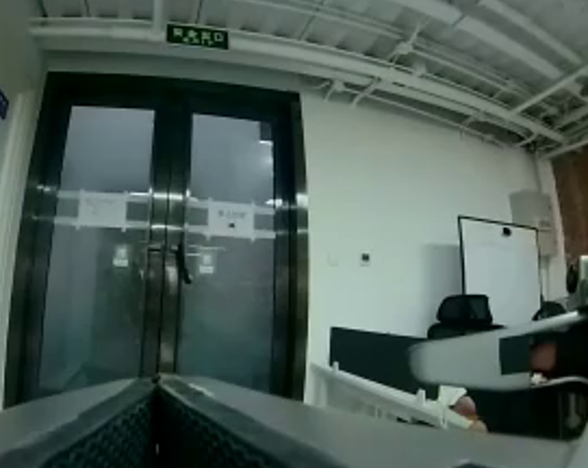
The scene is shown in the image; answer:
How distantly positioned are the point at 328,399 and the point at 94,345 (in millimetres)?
1482

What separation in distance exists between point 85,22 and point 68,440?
2162 millimetres

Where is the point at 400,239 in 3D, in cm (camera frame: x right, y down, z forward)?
(78.8, 4.1, 260.4)

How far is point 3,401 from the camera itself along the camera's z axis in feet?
4.098

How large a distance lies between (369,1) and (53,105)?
2.165 meters

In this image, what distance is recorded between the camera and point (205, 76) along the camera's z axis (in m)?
2.131

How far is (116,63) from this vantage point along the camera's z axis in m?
1.865

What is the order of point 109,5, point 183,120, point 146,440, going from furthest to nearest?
1. point 183,120
2. point 109,5
3. point 146,440

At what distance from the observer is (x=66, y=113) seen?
5.743ft

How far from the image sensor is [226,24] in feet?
6.236

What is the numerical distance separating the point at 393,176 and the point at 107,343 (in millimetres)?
2364

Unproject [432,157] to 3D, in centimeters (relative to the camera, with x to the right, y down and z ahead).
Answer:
(119.6, -62.4, 291.9)

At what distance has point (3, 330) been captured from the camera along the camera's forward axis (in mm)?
1262

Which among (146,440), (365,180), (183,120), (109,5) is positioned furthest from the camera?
(365,180)

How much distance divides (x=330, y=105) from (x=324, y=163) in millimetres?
502

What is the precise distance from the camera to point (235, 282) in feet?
6.883

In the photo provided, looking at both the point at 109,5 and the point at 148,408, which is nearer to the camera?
the point at 148,408

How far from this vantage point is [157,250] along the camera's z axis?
1898mm

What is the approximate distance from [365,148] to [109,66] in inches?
77.59

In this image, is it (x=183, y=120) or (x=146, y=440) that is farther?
(x=183, y=120)

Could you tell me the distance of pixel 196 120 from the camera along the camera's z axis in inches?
84.71

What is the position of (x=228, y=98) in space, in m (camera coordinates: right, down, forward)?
(-0.420, -0.988, 2.280)

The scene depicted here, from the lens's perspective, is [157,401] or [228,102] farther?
[228,102]
